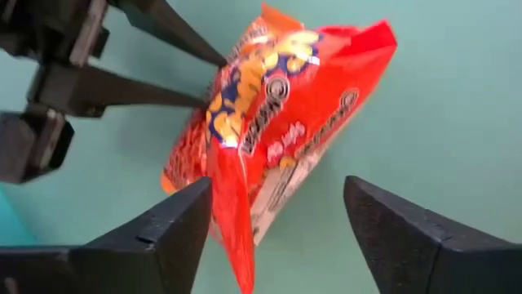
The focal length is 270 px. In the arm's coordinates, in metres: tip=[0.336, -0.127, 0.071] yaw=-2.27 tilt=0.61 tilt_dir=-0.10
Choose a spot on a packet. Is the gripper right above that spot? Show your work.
Packet: pixel (269, 140)
Where the gripper would land: (314, 189)
Offset right in the picture ≈ -0.009 m
Offset up in the picture ≈ 0.024 m
Picture right, in the arm's axes = (cos(yaw), sin(yaw)) = (cos(-2.27), sin(-2.27)) = (-0.644, -0.765)
Picture up, in the arm's axes = (-sin(yaw), cos(yaw)) = (0.765, -0.644)
Move = offset right × picture right + offset up × picture up = -0.009 × (-0.644, -0.765) + 0.024 × (0.765, -0.644) = (0.024, -0.009) m
Goal = tip + move = (0.336, -0.127) + (0.024, -0.009) = (0.360, -0.136) m
Length of the move = √(0.024² + (-0.009)²) = 0.026 m
Lined up (within 0.02 m)? 0.026 ≥ 0.02, so no
